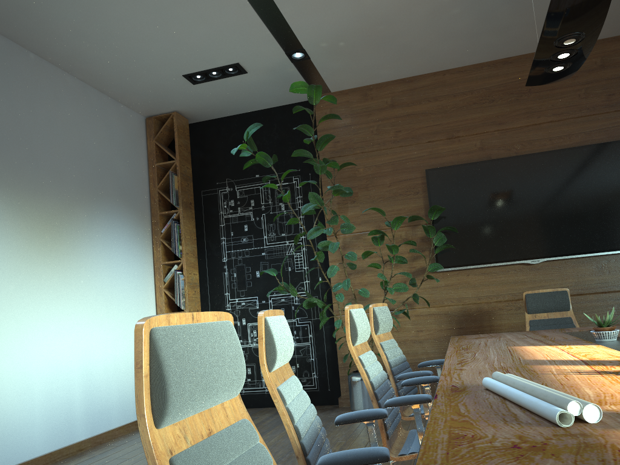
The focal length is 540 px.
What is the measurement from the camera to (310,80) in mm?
6098

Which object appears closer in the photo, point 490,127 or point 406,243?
point 406,243

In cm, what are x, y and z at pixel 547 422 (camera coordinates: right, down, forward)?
(55, 39, 125)

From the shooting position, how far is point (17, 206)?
460 centimetres

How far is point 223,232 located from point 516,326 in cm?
365

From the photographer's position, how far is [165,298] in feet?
21.3

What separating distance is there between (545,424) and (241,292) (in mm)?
5651

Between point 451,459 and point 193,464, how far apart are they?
1.61 ft

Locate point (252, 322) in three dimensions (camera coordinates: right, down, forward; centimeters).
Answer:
(-71, 81, 664)

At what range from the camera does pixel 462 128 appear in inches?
237

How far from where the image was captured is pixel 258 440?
4.19ft

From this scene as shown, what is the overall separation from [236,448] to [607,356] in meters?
1.88

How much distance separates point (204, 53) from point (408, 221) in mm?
2768

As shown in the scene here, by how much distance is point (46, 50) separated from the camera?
16.3 feet

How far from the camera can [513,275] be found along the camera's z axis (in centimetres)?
577

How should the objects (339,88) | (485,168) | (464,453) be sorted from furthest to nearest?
(339,88) → (485,168) → (464,453)

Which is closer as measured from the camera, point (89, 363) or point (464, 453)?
point (464, 453)

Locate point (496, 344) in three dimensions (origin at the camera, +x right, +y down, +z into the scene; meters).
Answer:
(1.17, 0.55, 3.37)

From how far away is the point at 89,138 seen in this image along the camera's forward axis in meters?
5.65

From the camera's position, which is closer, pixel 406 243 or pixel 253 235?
pixel 406 243

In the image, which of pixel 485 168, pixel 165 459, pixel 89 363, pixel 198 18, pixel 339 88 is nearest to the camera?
pixel 165 459

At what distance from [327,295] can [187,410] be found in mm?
5378

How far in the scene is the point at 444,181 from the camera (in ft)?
19.6
